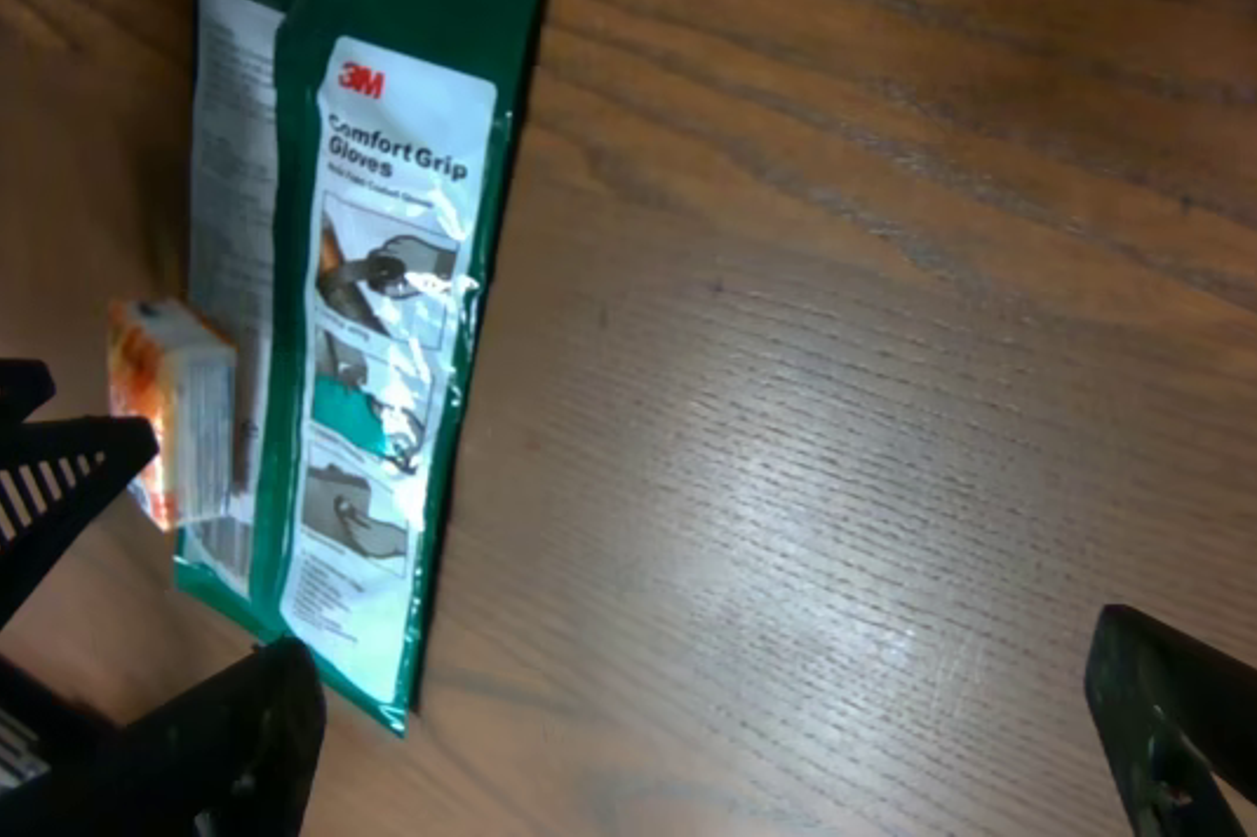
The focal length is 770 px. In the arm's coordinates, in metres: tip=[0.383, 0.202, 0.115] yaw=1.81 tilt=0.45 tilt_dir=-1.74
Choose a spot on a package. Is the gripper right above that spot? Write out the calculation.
Package: at (170, 363)
Going straight down, the gripper lands at: (874, 434)
Gap right in the picture ~ -0.232 m
Gap up in the picture ~ 0.007 m
Picture right, in the arm's axes = (cos(yaw), sin(yaw)) = (cos(1.81), sin(1.81)) = (-0.237, 0.972)
Picture up, in the arm's axes = (-sin(yaw), cos(yaw)) = (-0.972, -0.237)
Move = gap right * picture right + gap up * picture up = -0.232 * (-0.237, 0.972) + 0.007 * (-0.972, -0.237) = (0.048, -0.227) m
Goal = tip + move = (0.383, 0.202) + (0.048, -0.227) = (0.431, -0.025) m
Distance to move = sqrt(0.048**2 + (-0.227)**2) = 0.232 m
Lined up (within 0.02 m)? 0.232 >= 0.02, so no
